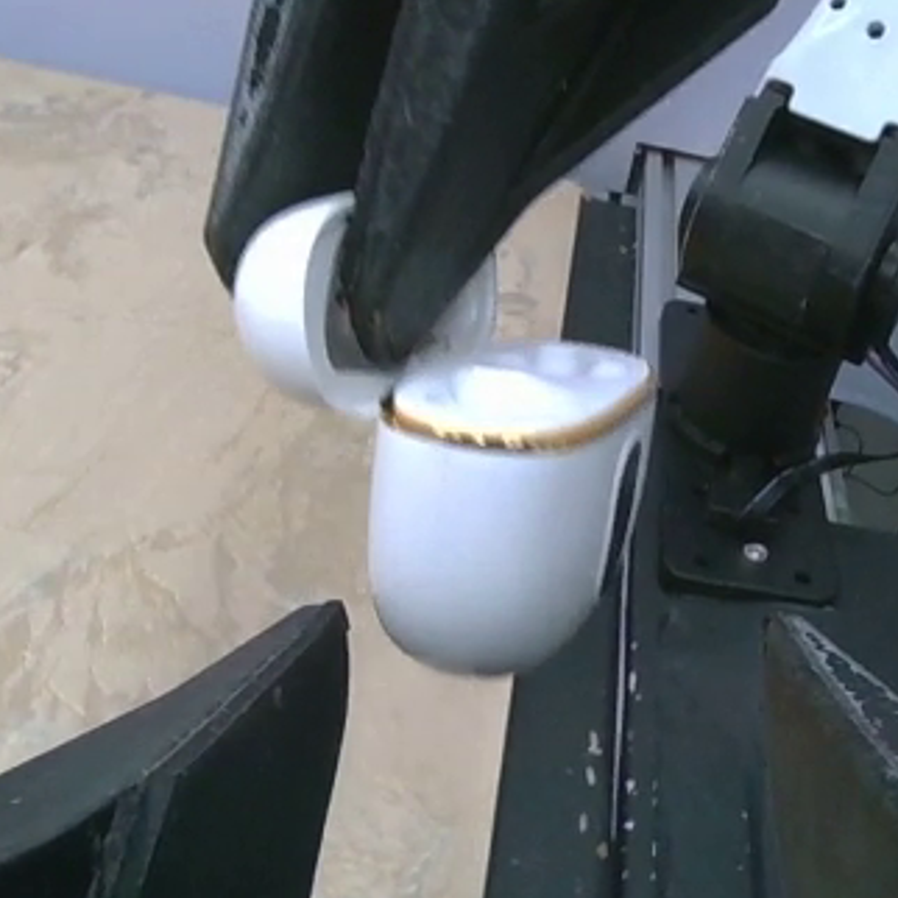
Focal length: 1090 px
the lid at x=520, y=397 z-depth: 11 cm.
